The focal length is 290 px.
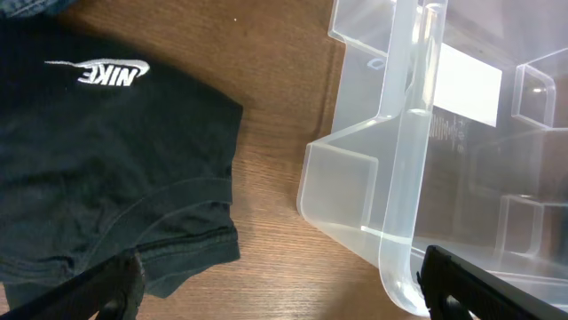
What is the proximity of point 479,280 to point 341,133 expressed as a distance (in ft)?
0.672

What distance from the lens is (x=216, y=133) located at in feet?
0.672

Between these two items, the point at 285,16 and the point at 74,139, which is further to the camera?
the point at 285,16

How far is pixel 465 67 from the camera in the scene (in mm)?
333

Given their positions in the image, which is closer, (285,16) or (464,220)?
(285,16)

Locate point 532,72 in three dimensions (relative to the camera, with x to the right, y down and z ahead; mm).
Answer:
(332, -119, 383)

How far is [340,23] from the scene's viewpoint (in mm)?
269

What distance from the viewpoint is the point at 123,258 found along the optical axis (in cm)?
8.4

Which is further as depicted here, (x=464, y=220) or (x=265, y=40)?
(x=464, y=220)

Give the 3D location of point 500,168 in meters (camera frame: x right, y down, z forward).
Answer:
(0.270, 0.010, 0.358)

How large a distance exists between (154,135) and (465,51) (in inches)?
13.72

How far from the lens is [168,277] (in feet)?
0.628

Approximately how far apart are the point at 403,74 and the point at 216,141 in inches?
5.02

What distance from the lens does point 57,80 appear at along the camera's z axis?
6.16 inches

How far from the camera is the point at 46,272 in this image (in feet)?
0.524

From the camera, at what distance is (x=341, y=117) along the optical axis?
27.1 centimetres

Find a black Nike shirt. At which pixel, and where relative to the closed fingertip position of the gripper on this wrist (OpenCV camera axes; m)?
(98,160), offset (-0.107, -0.034, 0.071)

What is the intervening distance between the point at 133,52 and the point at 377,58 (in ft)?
0.707
